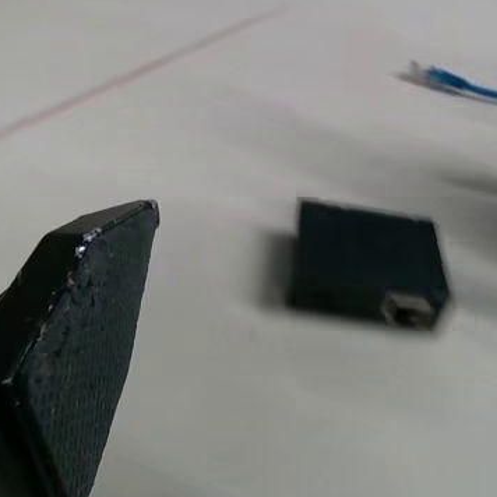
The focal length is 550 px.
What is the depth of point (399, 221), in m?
0.200
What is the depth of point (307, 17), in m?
0.434
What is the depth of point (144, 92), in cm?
28.8
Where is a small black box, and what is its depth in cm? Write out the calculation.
Location: (369, 265)
Endpoints: (296, 254), (444, 277)
Span in the image = √((444 - 296)² + (277 - 254)²) = 150 px
Real span ≈ 4.9 cm
Depth = focal length · real span / span in the image = 550 · 4.9 / 150 = 18.0 cm
